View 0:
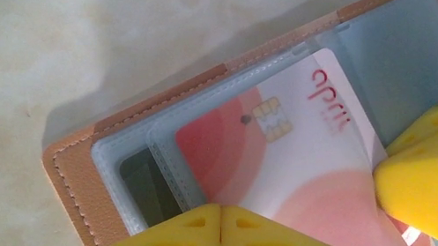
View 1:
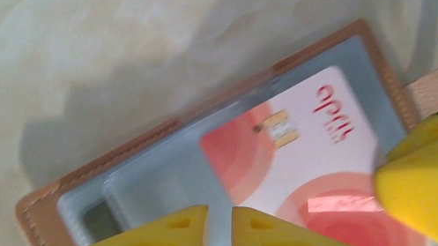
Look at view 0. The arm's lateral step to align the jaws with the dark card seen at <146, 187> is 2.0 cm to the left.
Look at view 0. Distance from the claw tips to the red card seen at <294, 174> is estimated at 2.6 cm.
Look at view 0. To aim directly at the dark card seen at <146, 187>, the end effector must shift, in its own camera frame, up.
